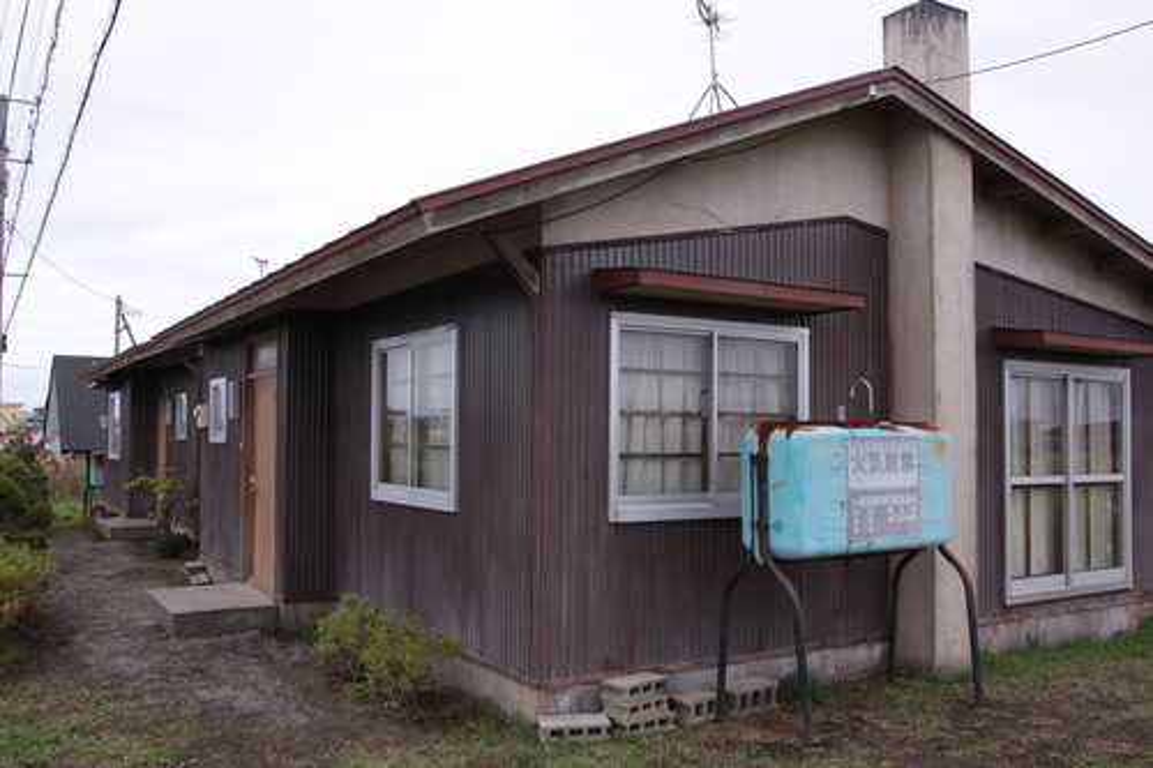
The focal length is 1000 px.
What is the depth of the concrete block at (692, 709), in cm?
579.3
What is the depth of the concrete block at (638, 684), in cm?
568.0
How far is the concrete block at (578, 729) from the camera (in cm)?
540.2
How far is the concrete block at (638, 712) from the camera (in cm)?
560.9
